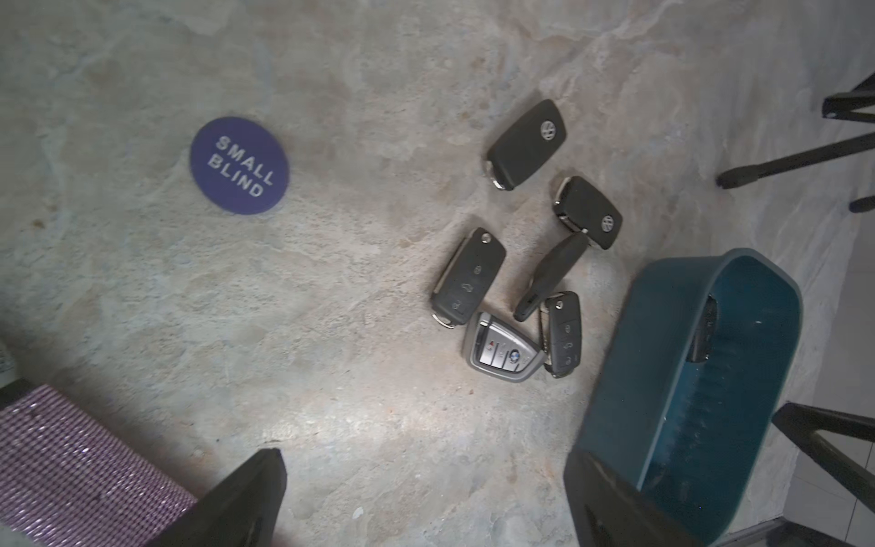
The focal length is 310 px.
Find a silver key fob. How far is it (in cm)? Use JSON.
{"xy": [502, 354], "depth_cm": 23.1}
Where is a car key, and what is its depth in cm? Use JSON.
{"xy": [527, 145], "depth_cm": 21.1}
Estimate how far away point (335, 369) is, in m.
0.20
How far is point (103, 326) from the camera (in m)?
0.15
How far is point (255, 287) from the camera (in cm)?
17.7
